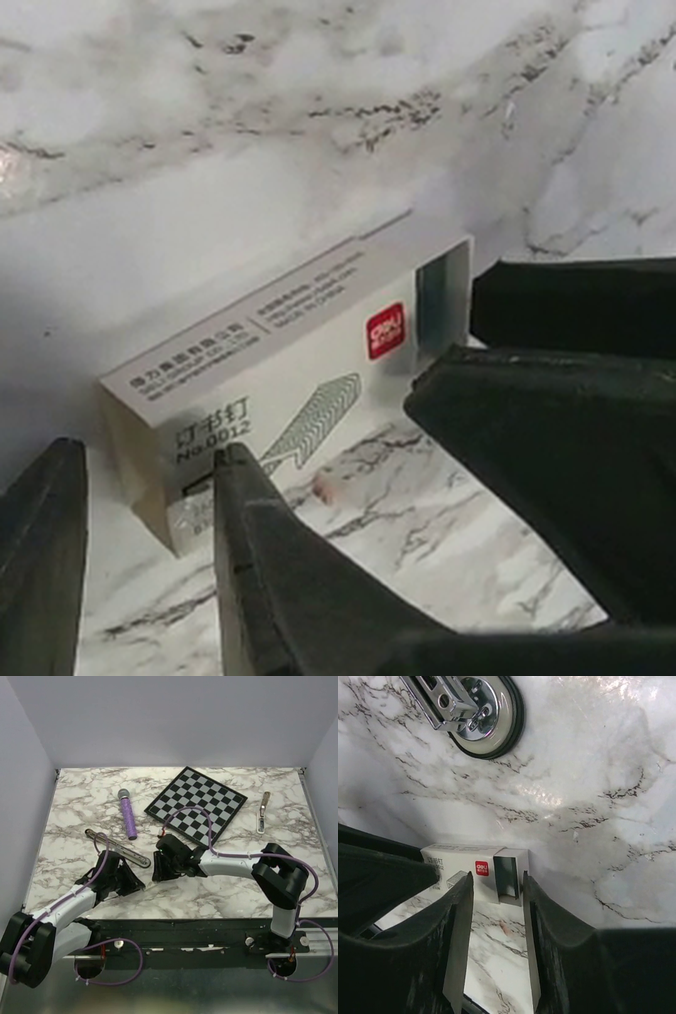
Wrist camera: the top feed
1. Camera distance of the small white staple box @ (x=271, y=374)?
Approximately 14.8 centimeters.
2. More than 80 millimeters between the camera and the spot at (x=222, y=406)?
Yes.
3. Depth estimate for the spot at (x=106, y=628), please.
Approximately 17.5 centimeters.
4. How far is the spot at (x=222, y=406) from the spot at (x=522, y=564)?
Approximately 18.7 centimeters.
